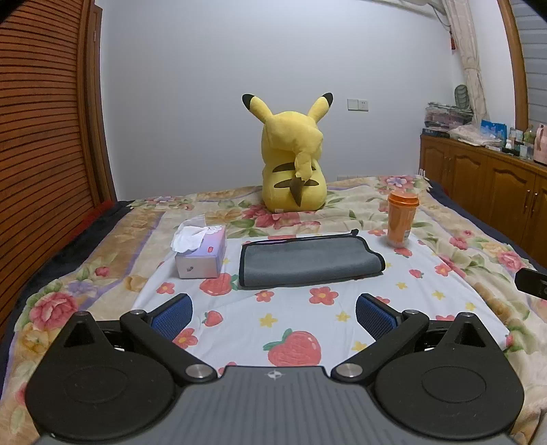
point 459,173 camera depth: 138.1 cm
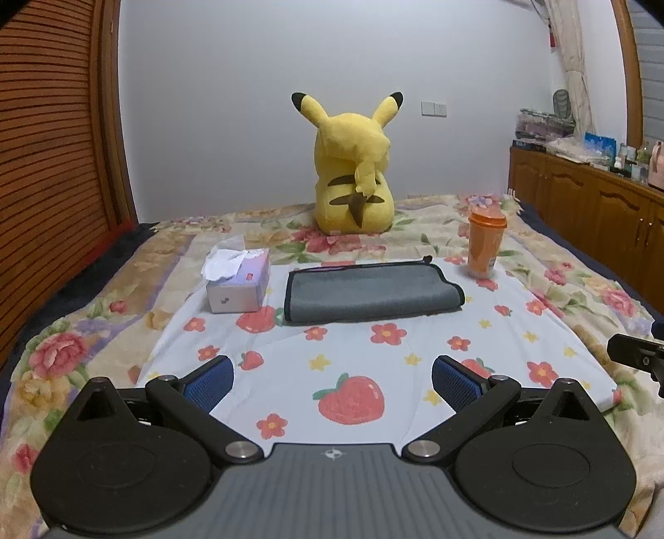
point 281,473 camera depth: 5.2 cm
